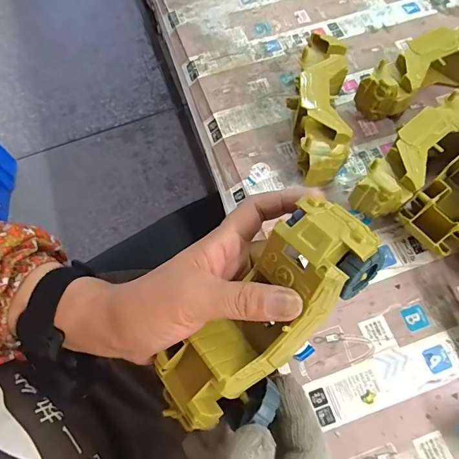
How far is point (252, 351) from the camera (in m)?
0.214
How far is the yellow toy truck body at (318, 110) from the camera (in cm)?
38.1
